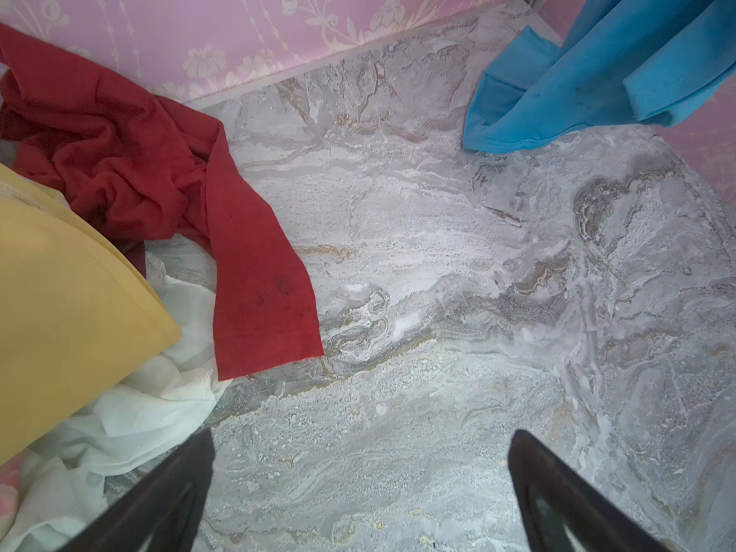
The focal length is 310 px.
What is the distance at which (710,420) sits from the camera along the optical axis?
13.38 inches

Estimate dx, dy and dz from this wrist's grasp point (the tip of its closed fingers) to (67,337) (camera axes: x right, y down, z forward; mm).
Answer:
(-191, -12, 102)

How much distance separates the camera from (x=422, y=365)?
1.037 feet

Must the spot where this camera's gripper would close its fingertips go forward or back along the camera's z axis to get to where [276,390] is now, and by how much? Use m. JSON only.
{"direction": "forward", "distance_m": 0.195}

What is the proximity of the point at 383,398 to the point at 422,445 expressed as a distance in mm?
52

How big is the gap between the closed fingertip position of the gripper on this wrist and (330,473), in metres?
0.21

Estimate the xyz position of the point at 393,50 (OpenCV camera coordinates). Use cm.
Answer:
(3.7, -31.7, 46.2)

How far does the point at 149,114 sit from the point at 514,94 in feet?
1.54

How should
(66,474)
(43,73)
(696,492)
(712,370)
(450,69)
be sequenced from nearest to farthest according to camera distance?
(66,474), (43,73), (696,492), (712,370), (450,69)

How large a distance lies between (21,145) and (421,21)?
54.3cm

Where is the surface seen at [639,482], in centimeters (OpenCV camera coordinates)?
(26.3, 18.7, 30.9)

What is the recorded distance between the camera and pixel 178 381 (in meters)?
0.25

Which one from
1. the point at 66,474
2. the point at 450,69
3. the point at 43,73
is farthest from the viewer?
the point at 450,69

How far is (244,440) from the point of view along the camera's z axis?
0.894 feet

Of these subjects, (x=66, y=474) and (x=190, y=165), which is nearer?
(x=66, y=474)

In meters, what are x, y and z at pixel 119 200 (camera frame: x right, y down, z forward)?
(-0.219, -0.062, 0.267)

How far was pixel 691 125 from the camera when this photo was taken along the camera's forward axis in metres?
0.49

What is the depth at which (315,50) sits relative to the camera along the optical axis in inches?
17.41

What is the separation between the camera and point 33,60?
0.26 meters

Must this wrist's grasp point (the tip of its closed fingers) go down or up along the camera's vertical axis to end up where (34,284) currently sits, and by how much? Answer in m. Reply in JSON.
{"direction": "up", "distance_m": 0.044}

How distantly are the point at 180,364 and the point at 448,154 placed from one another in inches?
14.93

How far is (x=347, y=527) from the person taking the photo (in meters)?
0.26

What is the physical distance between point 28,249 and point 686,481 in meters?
0.57

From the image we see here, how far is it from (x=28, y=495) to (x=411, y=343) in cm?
29.6

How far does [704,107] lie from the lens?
474mm

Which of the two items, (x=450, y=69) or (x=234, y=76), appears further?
(x=450, y=69)
